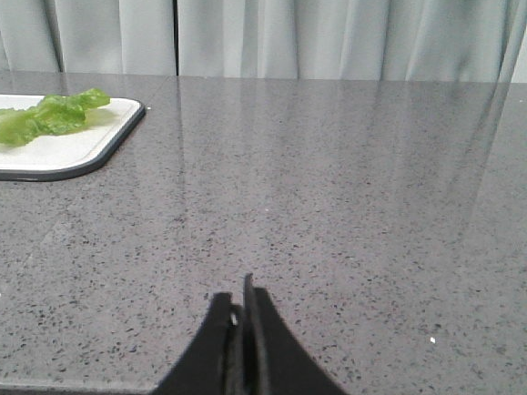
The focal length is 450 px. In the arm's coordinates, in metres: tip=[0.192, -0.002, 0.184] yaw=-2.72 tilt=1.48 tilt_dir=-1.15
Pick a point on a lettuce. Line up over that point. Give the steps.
Lettuce: pixel (58, 115)
Going straight down, the gripper lands: below the image
Error right in the image ≈ -0.185 m
Error up in the image ≈ 0.360 m
Image right, in the arm's axes = (cos(yaw), sin(yaw)) = (cos(-2.72), sin(-2.72)) = (-0.912, -0.409)
Image up, in the arm's axes = (-sin(yaw), cos(yaw)) = (0.409, -0.912)
Move = error right × image right + error up × image up = -0.185 × (-0.912, -0.409) + 0.360 × (0.409, -0.912) = (0.316, -0.253) m
Target = tip + move = (0.192, -0.002) + (0.316, -0.253) = (0.508, -0.255) m
Distance to move = √(0.316² + (-0.253)²) = 0.405 m
Lined up before the move (within 0.02 m)? 0.405 ≥ 0.02, so no
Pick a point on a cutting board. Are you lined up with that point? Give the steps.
Cutting board: pixel (50, 157)
Going straight down, the gripper lands: below the image
Error right in the image ≈ -0.168 m
Error up in the image ≈ 0.283 m
Image right, in the arm's axes = (cos(yaw), sin(yaw)) = (cos(-2.72), sin(-2.72)) = (-0.912, -0.409)
Image up, in the arm's axes = (-sin(yaw), cos(yaw)) = (0.409, -0.912)
Move = error right × image right + error up × image up = -0.168 × (-0.912, -0.409) + 0.283 × (0.409, -0.912) = (0.269, -0.189) m
Target = tip + move = (0.192, -0.002) + (0.269, -0.189) = (0.461, -0.191) m
Distance to move = √(0.269² + (-0.189)²) = 0.329 m
Lined up (within 0.02 m)? 0.329 ≥ 0.02, so no
